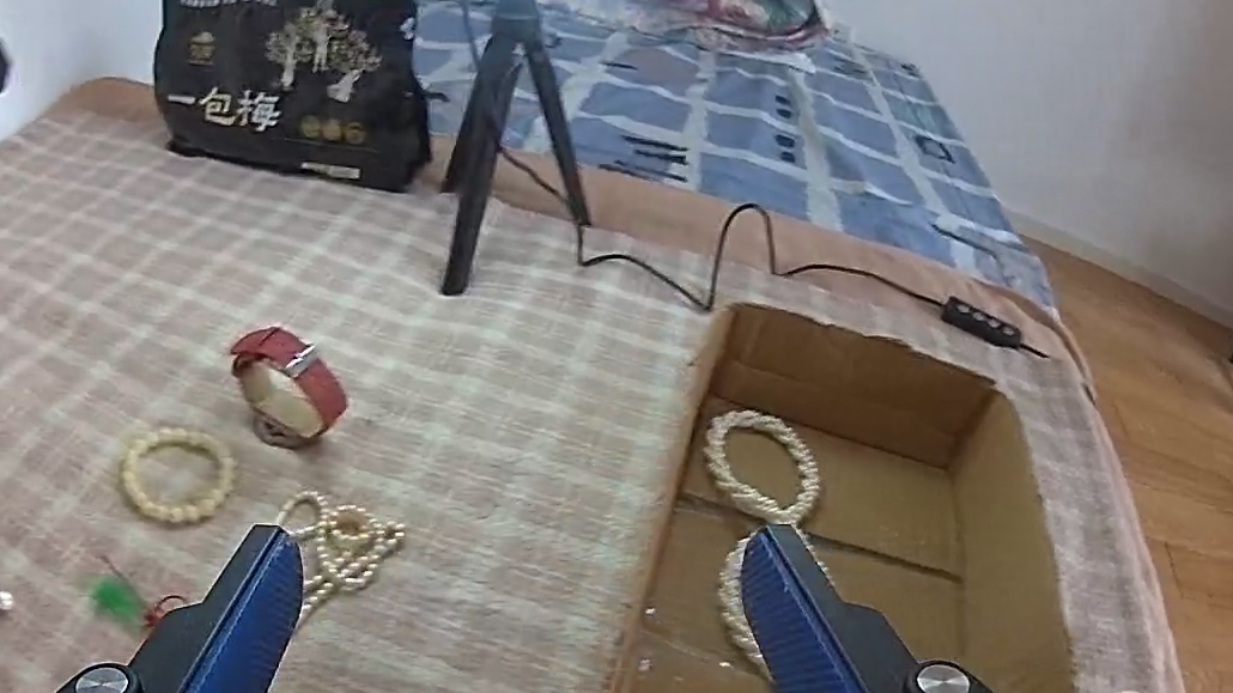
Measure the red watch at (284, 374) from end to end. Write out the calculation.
Real size ≈ 5.7 cm
Edges: (266, 327), (313, 444)
Apparent size = √((313 − 266)² + (444 − 327)²) = 126 px
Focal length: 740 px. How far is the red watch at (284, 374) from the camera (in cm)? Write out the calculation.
Distance from the camera = focal length × real size ÷ apparent size = 740 × 5.7 ÷ 126 = 33.5 cm
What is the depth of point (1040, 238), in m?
1.434
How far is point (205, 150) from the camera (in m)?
0.550
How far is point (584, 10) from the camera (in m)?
1.075
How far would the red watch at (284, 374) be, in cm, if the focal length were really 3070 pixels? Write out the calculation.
Distance from the camera = focal length × real size ÷ apparent size = 3070 × 5.7 ÷ 126 = 138.9 cm
